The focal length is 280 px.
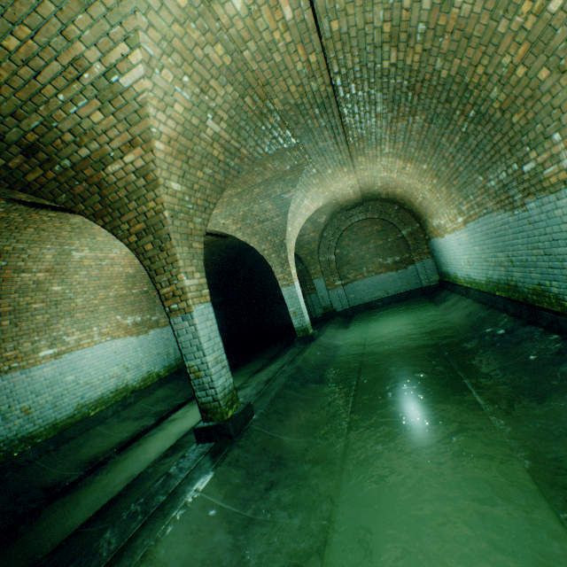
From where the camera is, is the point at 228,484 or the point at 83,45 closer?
the point at 83,45

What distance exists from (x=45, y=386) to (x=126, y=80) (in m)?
6.78

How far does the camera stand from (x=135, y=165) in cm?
338

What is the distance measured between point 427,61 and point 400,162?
3777 mm

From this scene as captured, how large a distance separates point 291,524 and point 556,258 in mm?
4339

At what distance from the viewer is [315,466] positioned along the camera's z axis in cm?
324

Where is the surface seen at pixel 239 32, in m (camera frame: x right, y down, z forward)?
(-0.44, -2.50, 2.82)

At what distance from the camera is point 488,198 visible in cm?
483

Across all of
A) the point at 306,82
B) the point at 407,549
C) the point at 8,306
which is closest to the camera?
the point at 407,549

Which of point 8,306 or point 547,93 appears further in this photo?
point 8,306

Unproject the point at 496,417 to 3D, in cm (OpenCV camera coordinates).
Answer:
(233, 147, 311)

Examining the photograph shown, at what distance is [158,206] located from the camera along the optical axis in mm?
3682

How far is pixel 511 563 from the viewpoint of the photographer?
1.85 metres

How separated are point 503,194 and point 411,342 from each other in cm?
395

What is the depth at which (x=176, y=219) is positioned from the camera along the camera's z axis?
388 centimetres

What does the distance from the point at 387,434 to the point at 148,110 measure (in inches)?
185

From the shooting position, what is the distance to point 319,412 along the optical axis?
14.8 feet

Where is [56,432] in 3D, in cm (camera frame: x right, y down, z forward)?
(-504, 331, 629)

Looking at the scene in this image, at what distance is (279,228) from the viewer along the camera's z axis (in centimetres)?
823

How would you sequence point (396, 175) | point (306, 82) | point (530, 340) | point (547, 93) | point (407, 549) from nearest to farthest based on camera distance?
point (407, 549) → point (547, 93) → point (306, 82) → point (530, 340) → point (396, 175)

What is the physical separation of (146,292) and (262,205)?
5065 mm

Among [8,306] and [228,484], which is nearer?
[228,484]

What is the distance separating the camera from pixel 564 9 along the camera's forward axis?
2129mm
